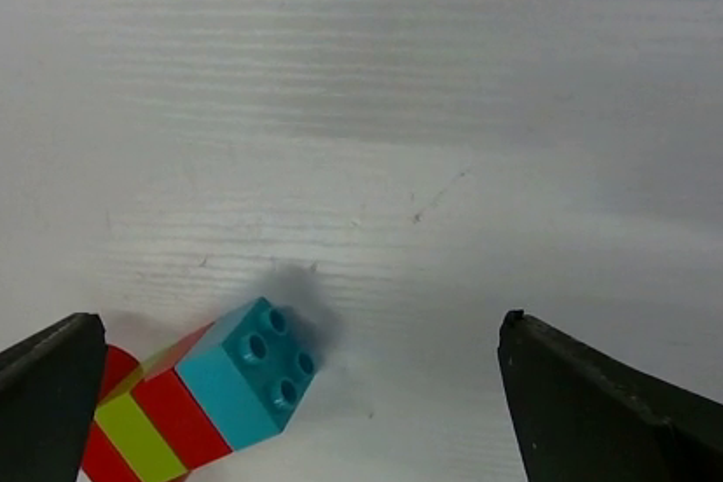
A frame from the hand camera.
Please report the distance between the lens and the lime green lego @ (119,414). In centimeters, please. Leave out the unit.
21.2
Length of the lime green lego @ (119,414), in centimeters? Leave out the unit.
3.2
